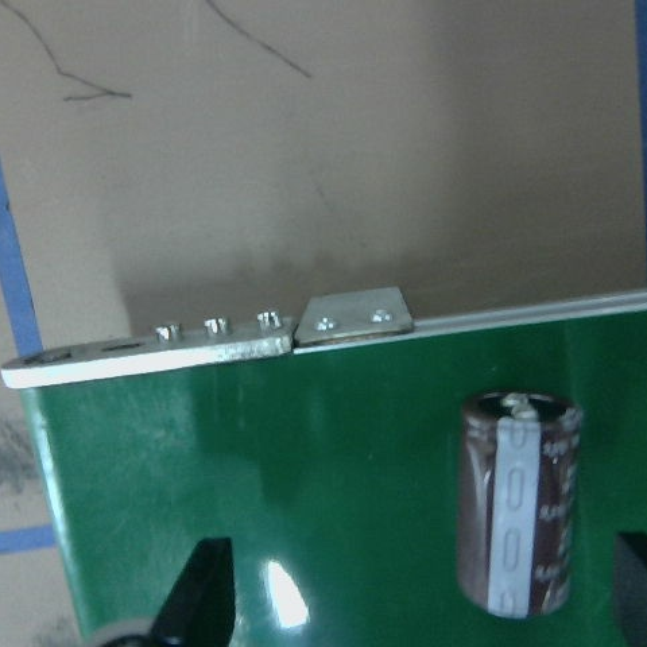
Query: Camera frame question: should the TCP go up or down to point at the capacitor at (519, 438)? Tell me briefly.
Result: It has to go up to point at the capacitor at (519, 438).
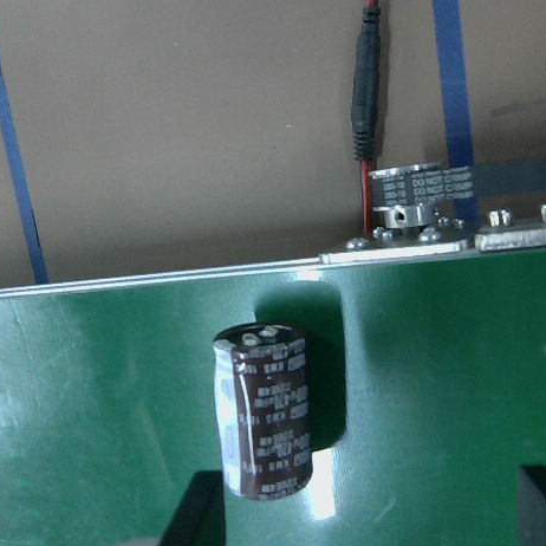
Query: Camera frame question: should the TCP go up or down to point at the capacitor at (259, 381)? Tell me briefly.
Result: It has to go up to point at the capacitor at (259, 381).
